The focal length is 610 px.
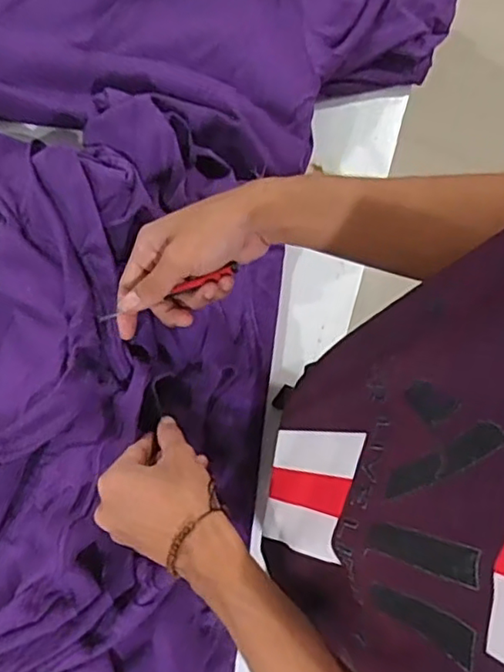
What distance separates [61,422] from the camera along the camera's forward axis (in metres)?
0.490

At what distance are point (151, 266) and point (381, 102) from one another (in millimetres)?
344

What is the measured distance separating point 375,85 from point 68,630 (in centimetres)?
59.3

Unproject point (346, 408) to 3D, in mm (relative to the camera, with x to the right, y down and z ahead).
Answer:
(59, 46, 387)

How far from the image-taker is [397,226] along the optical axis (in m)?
0.446

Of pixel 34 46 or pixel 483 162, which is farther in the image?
pixel 483 162

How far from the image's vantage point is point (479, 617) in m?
0.230

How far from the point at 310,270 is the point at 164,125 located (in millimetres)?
196

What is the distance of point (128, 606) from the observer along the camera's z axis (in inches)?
18.83

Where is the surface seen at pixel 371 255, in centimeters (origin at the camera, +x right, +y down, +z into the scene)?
(9.0, -6.1, 46.7)

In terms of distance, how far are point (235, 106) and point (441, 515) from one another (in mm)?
472

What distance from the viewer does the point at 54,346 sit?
1.635 ft

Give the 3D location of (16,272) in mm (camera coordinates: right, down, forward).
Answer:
(-205, -55, 516)

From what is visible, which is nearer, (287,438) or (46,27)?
(287,438)

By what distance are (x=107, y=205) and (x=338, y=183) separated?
7.90 inches

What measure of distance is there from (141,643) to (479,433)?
14.05 inches

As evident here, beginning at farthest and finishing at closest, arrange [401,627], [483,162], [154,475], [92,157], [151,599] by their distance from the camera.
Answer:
[483,162] → [92,157] → [151,599] → [154,475] → [401,627]

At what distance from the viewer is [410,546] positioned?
277mm

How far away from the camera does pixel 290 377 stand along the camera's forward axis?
0.582 metres

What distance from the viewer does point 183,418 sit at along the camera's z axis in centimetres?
53.5

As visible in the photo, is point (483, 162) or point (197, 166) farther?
point (483, 162)

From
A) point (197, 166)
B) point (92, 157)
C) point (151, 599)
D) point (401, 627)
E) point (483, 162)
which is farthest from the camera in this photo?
point (483, 162)

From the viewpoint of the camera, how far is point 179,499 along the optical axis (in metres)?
0.417
